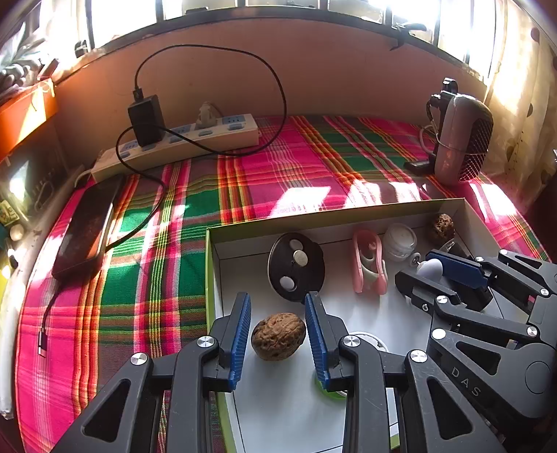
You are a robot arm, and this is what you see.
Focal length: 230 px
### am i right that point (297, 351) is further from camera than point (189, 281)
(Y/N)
N.

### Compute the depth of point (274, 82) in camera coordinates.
13.4 inches.

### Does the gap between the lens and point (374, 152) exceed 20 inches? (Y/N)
N.

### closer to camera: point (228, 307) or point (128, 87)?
Point (228, 307).

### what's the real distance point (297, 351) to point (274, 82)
15.6 inches.

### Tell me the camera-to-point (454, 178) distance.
8.9 inches.

